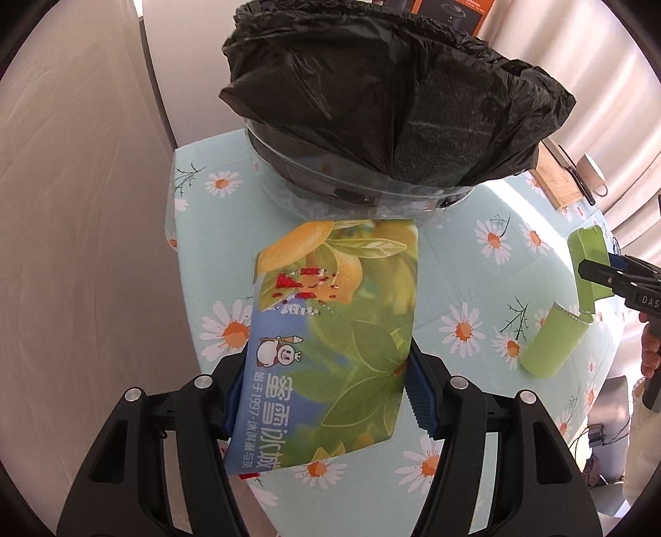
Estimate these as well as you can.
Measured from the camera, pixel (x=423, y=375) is 0.083 m away.
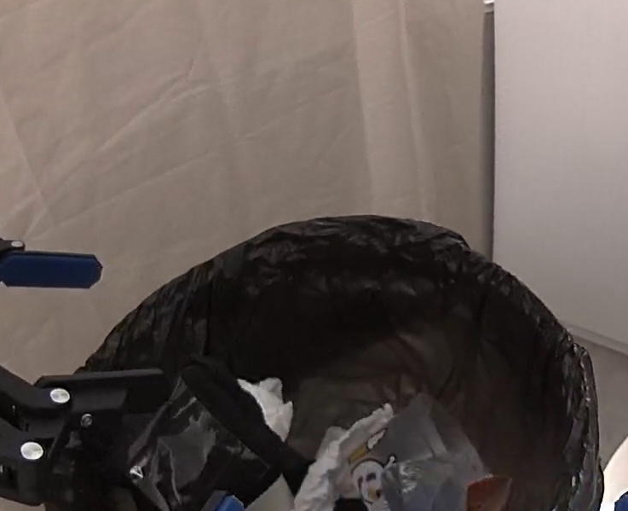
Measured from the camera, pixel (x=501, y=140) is 1.205 m away.
